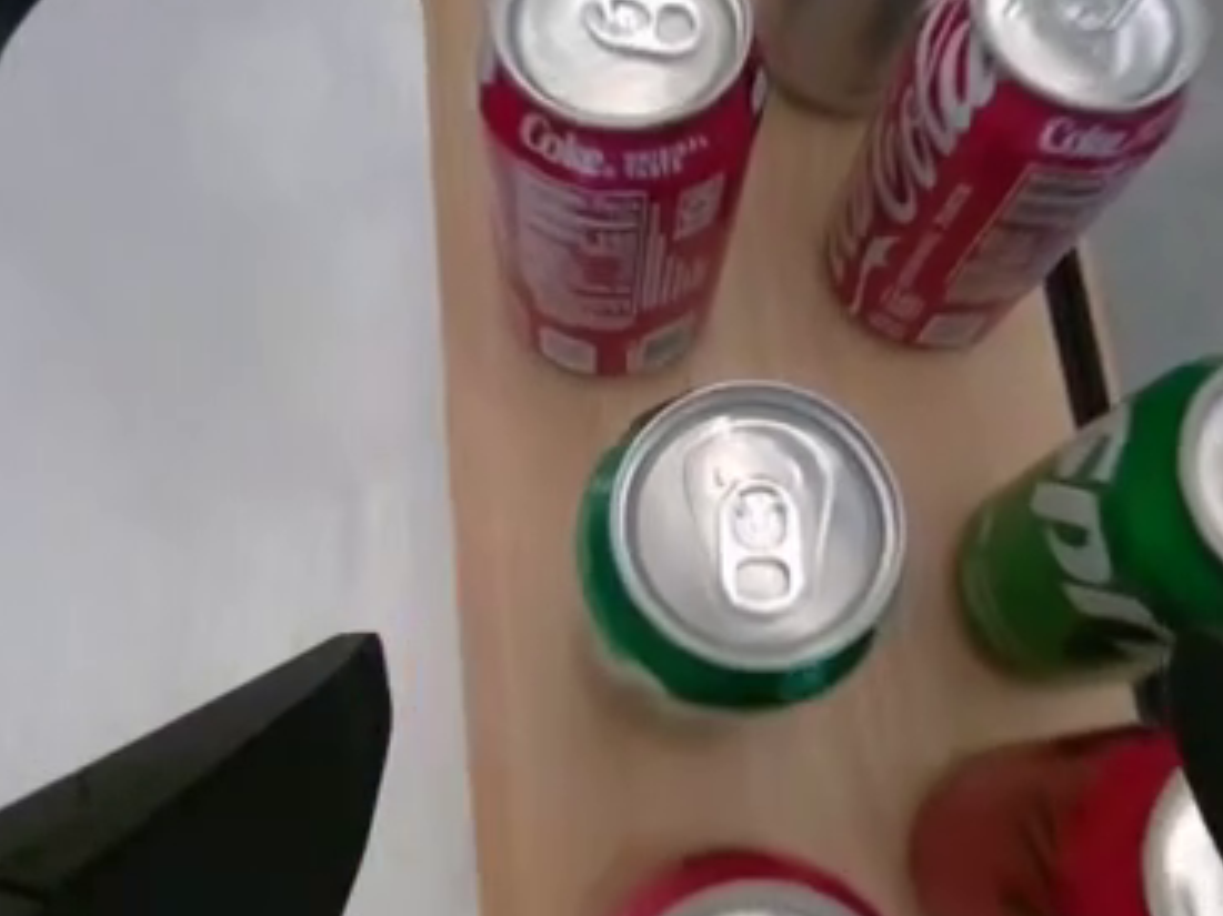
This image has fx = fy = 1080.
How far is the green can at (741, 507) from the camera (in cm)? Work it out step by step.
Physical size ≈ 6.1 cm
Opposite edges: (741, 384), (741, 711)
Size in the image = 711 − 384 = 327 px
Distance from the camera = focal length × physical size ÷ size in the image = 1080 × 6.1 ÷ 327 = 20.1 cm
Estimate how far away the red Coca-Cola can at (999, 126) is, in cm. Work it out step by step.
Physical size ≈ 5.8 cm
Opposite edges: (899, 80), (1126, 186)
Size in the image = √((1126 − 899)² + (186 − 80)²) = 251 px
Distance from the camera = focal length × physical size ÷ size in the image = 1080 × 5.8 ÷ 251 = 25.0 cm
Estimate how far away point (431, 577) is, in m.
0.46
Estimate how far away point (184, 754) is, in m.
0.08
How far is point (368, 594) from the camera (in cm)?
45.5
